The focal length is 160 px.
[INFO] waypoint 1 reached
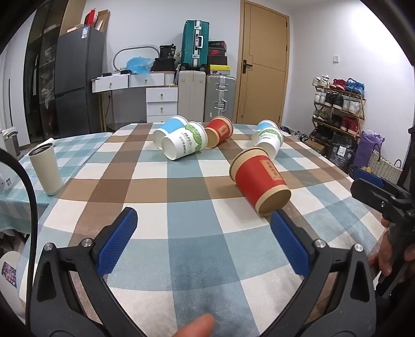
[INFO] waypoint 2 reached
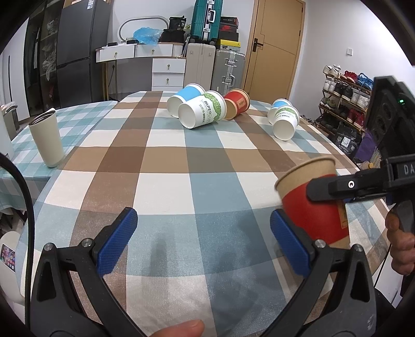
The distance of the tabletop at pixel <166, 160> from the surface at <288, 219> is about 0.179 m.
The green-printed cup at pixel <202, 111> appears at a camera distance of 0.293 m.
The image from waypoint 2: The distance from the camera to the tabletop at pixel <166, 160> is 0.226 m.
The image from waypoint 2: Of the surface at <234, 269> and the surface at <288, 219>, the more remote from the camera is the surface at <234, 269>.
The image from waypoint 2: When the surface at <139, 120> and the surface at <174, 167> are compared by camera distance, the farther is the surface at <139, 120>.
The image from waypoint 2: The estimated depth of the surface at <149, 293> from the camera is 0.089 m.
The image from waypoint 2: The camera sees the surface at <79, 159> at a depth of 0.197 m.
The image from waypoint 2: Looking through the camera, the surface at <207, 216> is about 0.160 m away.
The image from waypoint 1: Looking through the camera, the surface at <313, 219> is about 0.196 m away.
